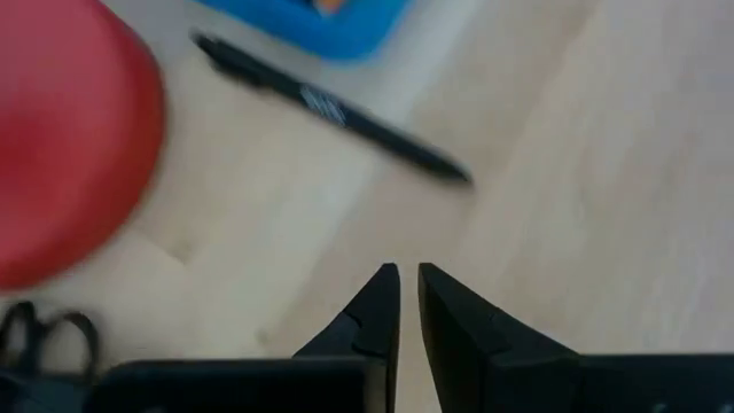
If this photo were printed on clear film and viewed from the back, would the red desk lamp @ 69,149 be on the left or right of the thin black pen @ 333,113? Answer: Right
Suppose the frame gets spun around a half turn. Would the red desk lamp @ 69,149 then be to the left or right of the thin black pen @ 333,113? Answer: Right
